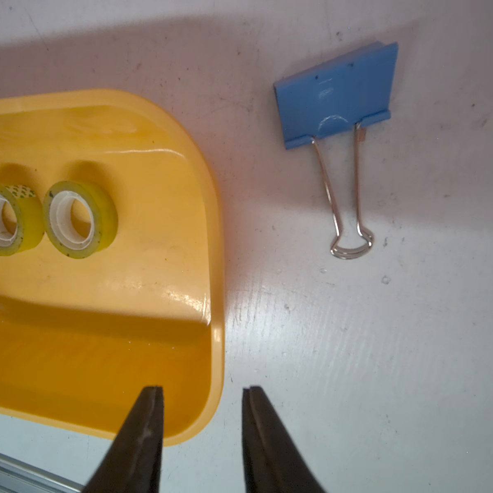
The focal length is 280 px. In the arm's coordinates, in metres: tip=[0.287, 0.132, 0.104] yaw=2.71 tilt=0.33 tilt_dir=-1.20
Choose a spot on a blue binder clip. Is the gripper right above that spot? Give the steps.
Blue binder clip: pixel (337, 93)
Going straight down, the gripper lands at: (246, 294)
Offset right in the image: about 0.041 m
Offset up in the image: about 0.107 m
Image right, in the arm's axes = (cos(yaw), sin(yaw)) = (cos(2.71), sin(2.71)) = (-0.908, 0.418)
Image up, in the arm's axes = (-sin(yaw), cos(yaw)) = (-0.418, -0.908)
Move = offset right * image right + offset up * image up = 0.041 * (-0.908, 0.418) + 0.107 * (-0.418, -0.908) = (-0.082, -0.080) m
New position = tip + move = (0.287, 0.132) + (-0.082, -0.080) = (0.205, 0.052) m
Distance to move = sqrt((-0.082)^2 + (-0.080)^2) = 0.115 m
Lined up (within 0.02 m)? 0.115 >= 0.02, so no
